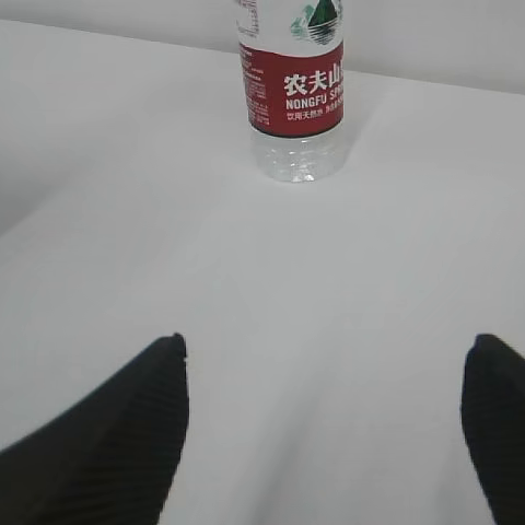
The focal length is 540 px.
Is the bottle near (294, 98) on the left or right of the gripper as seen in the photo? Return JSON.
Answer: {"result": "left"}
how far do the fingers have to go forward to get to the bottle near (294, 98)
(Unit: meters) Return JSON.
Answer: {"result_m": 0.222}
